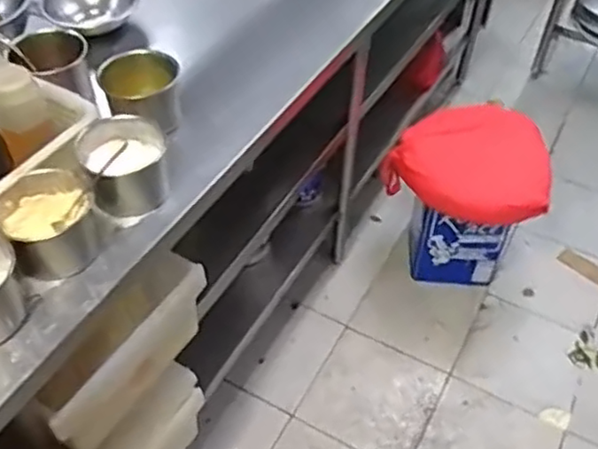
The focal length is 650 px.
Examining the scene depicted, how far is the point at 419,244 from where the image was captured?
185.7cm

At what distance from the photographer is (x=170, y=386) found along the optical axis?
3.726 feet

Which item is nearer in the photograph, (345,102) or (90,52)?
(90,52)

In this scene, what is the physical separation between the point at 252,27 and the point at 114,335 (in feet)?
2.471

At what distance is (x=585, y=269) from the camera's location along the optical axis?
199.3 centimetres

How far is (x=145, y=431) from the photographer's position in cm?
111.5

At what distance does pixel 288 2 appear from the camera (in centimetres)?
137.5

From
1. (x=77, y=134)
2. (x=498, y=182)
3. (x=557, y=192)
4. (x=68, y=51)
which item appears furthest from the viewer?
(x=557, y=192)

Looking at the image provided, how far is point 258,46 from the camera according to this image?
1291mm

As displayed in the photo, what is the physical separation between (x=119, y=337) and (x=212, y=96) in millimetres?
468

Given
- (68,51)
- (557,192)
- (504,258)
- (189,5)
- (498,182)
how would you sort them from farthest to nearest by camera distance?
1. (557,192)
2. (504,258)
3. (498,182)
4. (189,5)
5. (68,51)

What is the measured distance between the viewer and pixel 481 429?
1620 mm

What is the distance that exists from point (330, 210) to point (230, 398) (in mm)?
582

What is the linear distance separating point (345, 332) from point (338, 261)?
0.783 feet

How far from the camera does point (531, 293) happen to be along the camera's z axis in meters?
1.914

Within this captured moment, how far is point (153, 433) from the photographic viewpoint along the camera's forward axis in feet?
3.694

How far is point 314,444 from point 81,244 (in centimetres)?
98.5

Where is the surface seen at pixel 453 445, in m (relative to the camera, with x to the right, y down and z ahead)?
(0.380, 0.544, 1.588)

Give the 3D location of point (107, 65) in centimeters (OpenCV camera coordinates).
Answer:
(-30.7, -25.6, 104.4)

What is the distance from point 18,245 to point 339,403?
1.084 meters

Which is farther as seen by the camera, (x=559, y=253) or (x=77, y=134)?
(x=559, y=253)

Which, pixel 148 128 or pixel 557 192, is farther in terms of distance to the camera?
pixel 557 192

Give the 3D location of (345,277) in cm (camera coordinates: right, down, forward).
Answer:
(14.1, 15.8, 194.4)
